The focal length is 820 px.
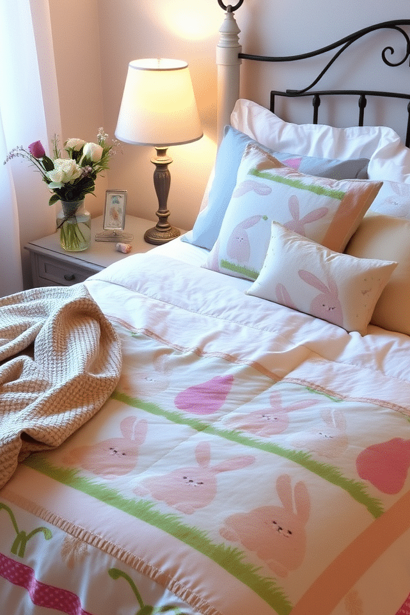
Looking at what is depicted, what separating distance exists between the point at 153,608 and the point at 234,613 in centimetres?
15

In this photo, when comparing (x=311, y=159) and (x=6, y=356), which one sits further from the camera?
(x=311, y=159)

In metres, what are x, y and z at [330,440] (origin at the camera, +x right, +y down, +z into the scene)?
(0.27, 0.28, 1.73)

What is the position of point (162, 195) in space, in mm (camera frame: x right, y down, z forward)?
(-167, -435, 3220)

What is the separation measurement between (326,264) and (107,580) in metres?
1.09

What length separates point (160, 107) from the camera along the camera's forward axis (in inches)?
118

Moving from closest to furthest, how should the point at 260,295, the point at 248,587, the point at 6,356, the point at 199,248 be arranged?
the point at 248,587 → the point at 6,356 → the point at 260,295 → the point at 199,248

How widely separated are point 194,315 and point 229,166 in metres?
0.66

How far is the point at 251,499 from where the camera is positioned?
1.55 m

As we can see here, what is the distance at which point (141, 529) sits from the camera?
1491 mm

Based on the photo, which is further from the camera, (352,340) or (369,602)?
(352,340)

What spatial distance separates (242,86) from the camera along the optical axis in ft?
10.2

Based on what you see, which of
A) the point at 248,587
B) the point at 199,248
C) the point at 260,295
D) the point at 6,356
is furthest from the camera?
the point at 199,248

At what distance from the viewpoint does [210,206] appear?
109 inches

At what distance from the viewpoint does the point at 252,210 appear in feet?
8.06

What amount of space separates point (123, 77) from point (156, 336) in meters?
1.65

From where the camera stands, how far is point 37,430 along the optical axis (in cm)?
168

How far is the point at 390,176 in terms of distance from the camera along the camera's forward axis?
98.9 inches

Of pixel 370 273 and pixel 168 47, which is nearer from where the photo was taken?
pixel 370 273

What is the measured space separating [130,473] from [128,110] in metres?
1.75

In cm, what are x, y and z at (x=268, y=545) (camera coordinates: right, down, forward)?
(11, 43, 145)

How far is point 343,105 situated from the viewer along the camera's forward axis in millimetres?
2878

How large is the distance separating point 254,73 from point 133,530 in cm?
205
